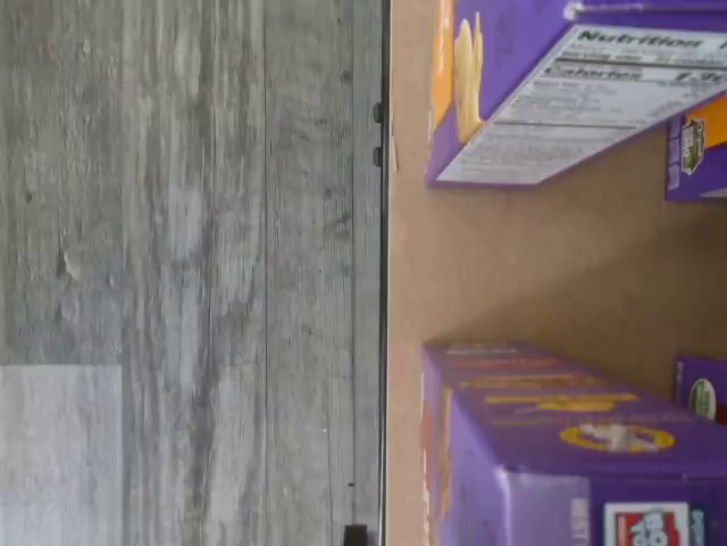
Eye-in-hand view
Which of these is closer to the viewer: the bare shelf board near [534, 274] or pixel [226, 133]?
the bare shelf board near [534, 274]

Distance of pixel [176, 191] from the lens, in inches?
approximately 15 inches

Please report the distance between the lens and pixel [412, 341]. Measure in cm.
approximately 31 centimetres

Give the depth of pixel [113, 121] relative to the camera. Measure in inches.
approximately 14 inches

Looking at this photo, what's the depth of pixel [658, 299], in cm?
approximately 30 centimetres

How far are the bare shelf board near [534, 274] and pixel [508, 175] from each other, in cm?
approximately 6 centimetres

